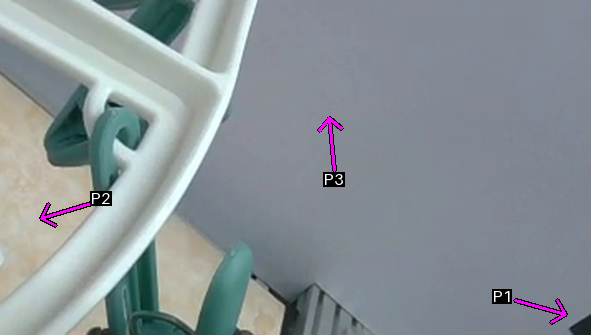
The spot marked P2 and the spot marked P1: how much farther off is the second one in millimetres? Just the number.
222
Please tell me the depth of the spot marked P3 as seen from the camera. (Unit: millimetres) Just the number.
799
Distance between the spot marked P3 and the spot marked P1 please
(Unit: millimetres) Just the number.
367
